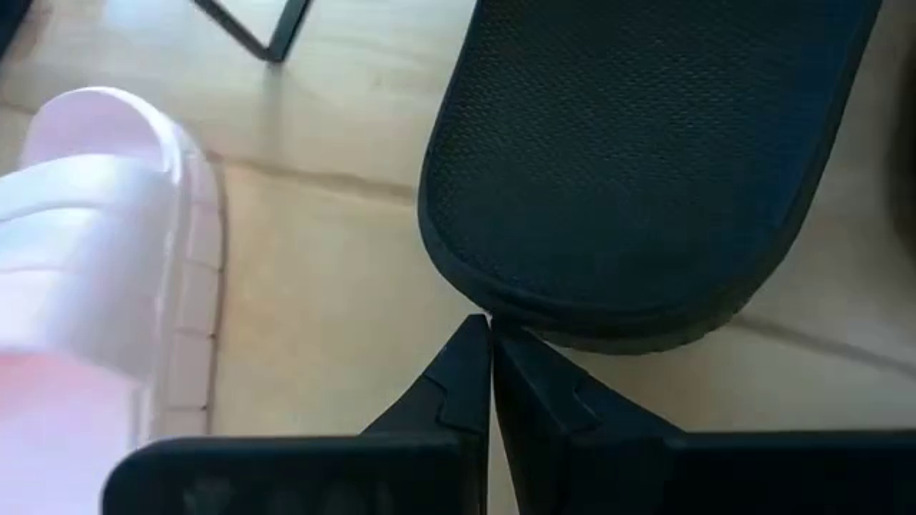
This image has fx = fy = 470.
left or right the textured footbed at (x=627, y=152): right
